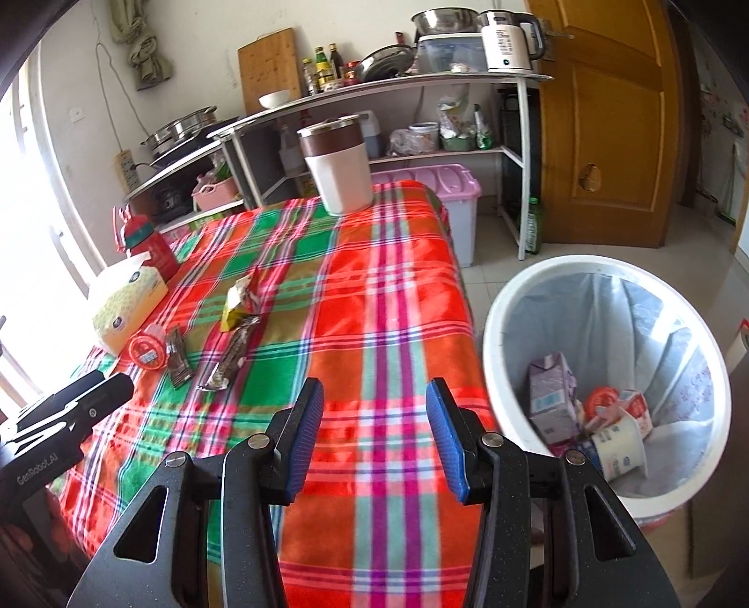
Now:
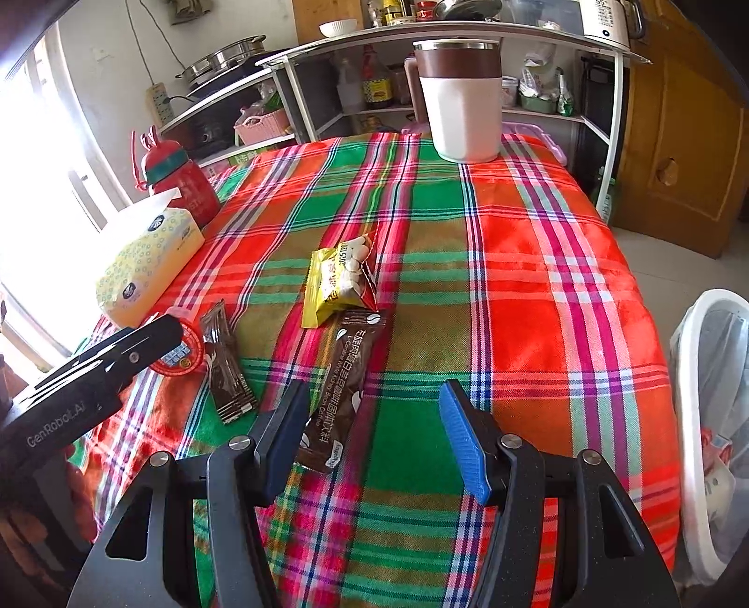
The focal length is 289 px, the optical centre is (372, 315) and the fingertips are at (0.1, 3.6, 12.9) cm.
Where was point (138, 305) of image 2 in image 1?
[123, 333]
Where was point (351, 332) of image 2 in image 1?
[242, 328]
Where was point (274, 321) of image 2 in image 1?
[206, 331]
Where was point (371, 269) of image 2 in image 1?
[254, 292]
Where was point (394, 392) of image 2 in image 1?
[261, 356]
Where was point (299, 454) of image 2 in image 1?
[207, 388]
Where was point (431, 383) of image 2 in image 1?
[280, 348]
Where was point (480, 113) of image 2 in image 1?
[347, 177]
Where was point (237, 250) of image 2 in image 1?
[189, 294]
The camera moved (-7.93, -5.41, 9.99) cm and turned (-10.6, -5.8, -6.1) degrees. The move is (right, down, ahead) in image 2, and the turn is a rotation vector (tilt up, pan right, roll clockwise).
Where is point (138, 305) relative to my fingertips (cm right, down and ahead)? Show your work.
In image 1: (123, 333)
Lens distortion: large, but it mostly cancels out here
Corrected for the turn = (123, 333) rotated by (10.6, 5.8, 6.1) degrees = (169, 257)
Parallax in y = 257 − 305 = -48 px
Pixels from centre = 257 − 315 = -58 px
Depth = (focal length × move down − pixels from centre × move ahead) ÷ parallax = (289 × (-5.41) − (-58) × 9.99) ÷ (-48) = (-1563.49 − (-579.42)) ÷ (-48) = -984.07 ÷ (-48) = 20.5 cm
Right of the camera ≈ -21.9 cm
Down from the camera ≈ -0.9 cm
Offset = (right, down, depth) − fingertips = (-21.9, -0.9, 20.5) − (0.1, 3.6, 12.9) = (-22.0, -4.5, 7.6) cm
Is that point where the fingertips would close? no
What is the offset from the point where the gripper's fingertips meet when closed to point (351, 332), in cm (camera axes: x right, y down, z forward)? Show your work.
In image 1: (242, 328)
Lens distortion: too large to triangulate
Depth by eye ≈ 14.8 cm
Right of the camera = (x − centre x) × depth ÷ focal length = (351 − 372) × 14.8 ÷ 289 = -1.1 cm
Down from the camera = (y − centre y) × depth ÷ focal length = (332 − 315) × 14.8 ÷ 289 = 0.9 cm
Offset = (right, down, depth) − fingertips = (-1.1, 0.9, 14.8) − (0.1, 3.6, 12.9) = (-1.2, -2.7, 1.9) cm
Is that point where the fingertips would close? no
